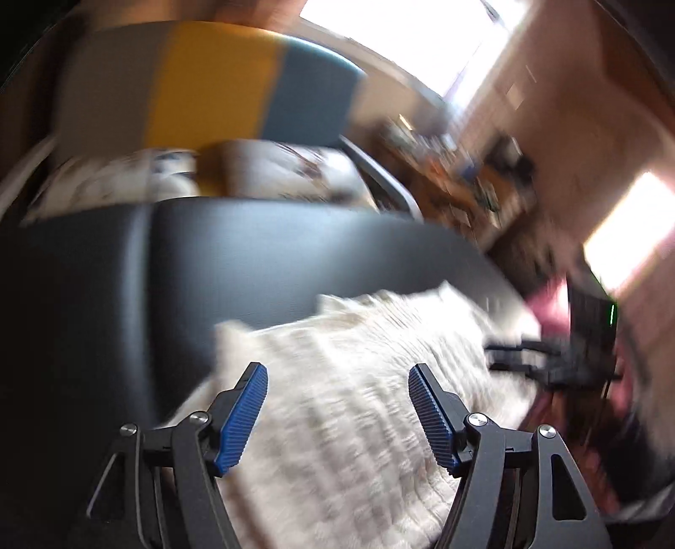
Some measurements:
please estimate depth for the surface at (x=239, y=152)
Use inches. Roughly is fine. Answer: roughly 27 in
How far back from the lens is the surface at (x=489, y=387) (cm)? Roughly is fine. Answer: roughly 28 cm
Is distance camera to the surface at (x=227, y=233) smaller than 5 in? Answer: no
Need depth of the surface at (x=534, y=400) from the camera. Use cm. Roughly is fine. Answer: roughly 33 cm
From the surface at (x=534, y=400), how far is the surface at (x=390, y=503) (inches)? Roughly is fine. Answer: roughly 14 in
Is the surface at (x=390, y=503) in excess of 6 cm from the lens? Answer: yes
